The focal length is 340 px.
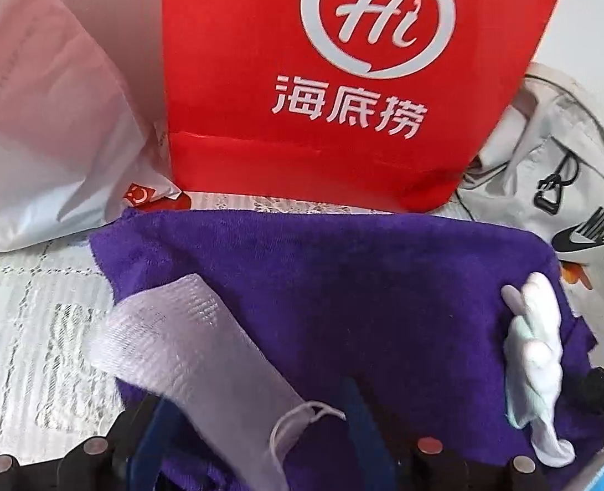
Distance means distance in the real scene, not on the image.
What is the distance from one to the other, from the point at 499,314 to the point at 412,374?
0.109 metres

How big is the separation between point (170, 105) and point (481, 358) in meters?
0.273

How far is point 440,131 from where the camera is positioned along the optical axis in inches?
8.43

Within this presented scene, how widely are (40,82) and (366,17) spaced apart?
0.167 meters

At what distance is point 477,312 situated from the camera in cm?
23.8

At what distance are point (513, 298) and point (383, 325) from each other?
0.122 m

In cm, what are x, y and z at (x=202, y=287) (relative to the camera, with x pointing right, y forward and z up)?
(-4.8, 16.0, -2.0)

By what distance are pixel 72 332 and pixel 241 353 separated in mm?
105

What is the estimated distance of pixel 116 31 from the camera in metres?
0.180

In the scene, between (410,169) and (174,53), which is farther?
(410,169)

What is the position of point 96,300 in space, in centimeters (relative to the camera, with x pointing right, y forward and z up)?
(-12.5, 17.8, -3.0)

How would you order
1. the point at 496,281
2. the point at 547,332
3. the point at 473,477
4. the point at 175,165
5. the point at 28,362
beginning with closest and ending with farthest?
1. the point at 473,477
2. the point at 28,362
3. the point at 547,332
4. the point at 175,165
5. the point at 496,281

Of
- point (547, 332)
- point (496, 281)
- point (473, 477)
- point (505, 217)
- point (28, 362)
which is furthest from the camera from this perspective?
point (505, 217)

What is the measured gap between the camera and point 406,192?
0.845 feet

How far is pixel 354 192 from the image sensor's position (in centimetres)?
25.6

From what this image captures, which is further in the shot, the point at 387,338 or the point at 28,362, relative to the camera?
the point at 387,338

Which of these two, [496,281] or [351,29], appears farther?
[496,281]

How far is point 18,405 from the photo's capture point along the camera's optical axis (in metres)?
0.124

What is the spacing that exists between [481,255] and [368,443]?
0.231 m

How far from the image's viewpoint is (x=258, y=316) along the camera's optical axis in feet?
0.632

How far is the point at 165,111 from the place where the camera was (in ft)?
0.707

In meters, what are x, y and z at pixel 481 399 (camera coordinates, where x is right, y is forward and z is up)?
(0.129, 0.195, -0.100)

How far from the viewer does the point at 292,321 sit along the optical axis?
0.644 ft
